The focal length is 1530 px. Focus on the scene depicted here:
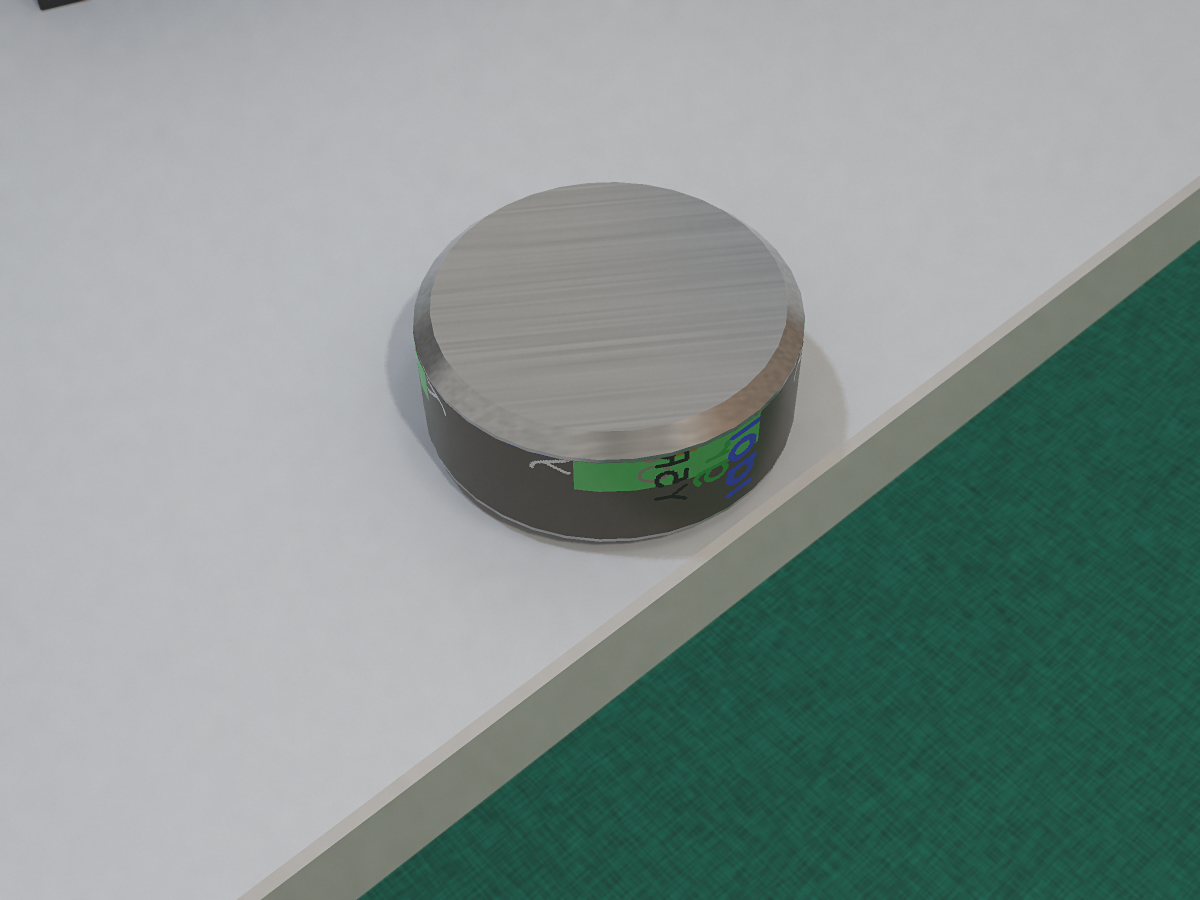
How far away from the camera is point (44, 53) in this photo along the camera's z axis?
0.449m

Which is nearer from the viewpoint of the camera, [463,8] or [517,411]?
[517,411]

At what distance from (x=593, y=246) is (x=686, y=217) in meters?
0.023

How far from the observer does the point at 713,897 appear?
40.42 inches

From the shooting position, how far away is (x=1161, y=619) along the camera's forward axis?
1.168m

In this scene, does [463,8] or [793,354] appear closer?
[793,354]

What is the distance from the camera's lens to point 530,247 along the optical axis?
0.340 metres

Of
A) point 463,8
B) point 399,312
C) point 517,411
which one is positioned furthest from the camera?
point 463,8

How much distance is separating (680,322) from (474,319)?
0.144 ft

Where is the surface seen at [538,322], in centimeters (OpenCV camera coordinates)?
(-1.3, -2.7, 32.4)

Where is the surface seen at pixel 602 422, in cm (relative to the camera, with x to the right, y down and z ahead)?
(0.1, -0.5, 30.6)

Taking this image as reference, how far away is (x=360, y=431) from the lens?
1.154 feet

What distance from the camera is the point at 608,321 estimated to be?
0.324 metres

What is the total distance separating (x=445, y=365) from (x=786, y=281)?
7.7 centimetres

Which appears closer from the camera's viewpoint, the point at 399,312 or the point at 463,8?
the point at 399,312

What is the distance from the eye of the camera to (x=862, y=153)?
41.5cm

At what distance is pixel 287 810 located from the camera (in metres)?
0.290

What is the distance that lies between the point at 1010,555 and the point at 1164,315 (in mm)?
326

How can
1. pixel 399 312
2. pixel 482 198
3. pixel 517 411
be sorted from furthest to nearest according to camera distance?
pixel 482 198 > pixel 399 312 > pixel 517 411

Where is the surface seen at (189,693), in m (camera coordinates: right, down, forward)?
(-0.082, 0.049, 0.307)

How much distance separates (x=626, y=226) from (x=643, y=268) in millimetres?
14

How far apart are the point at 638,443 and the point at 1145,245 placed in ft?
0.581

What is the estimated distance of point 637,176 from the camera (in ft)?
1.344
